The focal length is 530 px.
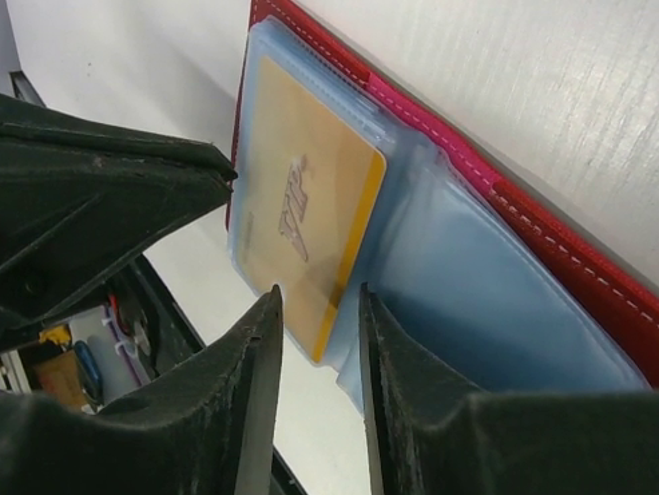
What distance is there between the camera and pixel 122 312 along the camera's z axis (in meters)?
0.45

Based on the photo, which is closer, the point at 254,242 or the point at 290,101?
the point at 290,101

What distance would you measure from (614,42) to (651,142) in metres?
0.02

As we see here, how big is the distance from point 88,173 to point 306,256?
0.217 feet

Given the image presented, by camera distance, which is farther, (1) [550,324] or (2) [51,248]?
(2) [51,248]

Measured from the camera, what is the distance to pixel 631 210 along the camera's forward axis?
3.54 inches

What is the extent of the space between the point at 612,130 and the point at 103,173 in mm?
128

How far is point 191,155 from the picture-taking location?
161mm

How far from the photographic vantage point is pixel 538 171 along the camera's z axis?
0.10 metres

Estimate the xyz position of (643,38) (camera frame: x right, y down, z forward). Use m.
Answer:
(0.050, -0.033, 0.080)

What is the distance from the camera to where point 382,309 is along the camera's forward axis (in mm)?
127

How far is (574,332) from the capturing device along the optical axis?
0.324 ft

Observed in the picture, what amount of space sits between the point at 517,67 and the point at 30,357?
2794mm

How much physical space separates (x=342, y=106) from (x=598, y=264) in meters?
0.07

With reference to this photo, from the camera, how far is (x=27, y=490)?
3.5 cm

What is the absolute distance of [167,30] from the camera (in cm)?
22.2

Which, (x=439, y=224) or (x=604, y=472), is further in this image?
(x=439, y=224)

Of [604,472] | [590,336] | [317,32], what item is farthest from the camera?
[317,32]

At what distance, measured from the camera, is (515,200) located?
0.340 ft

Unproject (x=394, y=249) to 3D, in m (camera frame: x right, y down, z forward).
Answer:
(0.017, 0.000, 0.132)

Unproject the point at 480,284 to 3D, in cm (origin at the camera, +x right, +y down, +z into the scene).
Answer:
(3.3, 0.8, 11.4)

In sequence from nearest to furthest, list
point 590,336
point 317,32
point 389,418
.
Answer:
point 389,418, point 590,336, point 317,32

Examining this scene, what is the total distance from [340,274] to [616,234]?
0.243 ft
